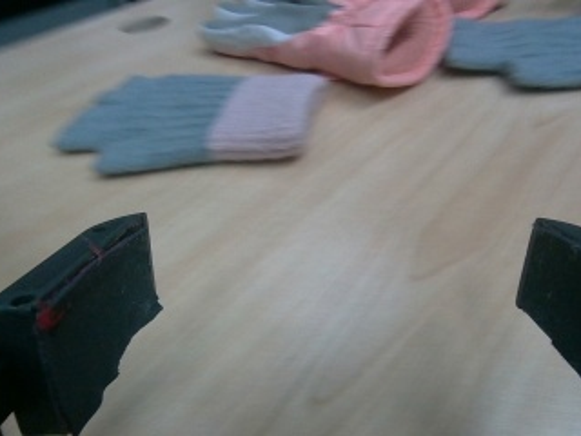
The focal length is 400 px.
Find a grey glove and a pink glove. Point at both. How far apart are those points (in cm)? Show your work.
Grey glove: pixel (189, 118), depth ≈ 23.3 cm
Pink glove: pixel (369, 40), depth ≈ 22.5 cm
Gap in the image plane ≈ 11.4 cm
Depth gap = 23.3 − 22.5 = 0.8 cm
Distance = √(gap in the image plane² + depth gap²) = √(11.4² + 0.8²) = 11.4 cm
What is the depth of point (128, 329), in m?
0.081
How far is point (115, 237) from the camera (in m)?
0.080
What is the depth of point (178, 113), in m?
0.240
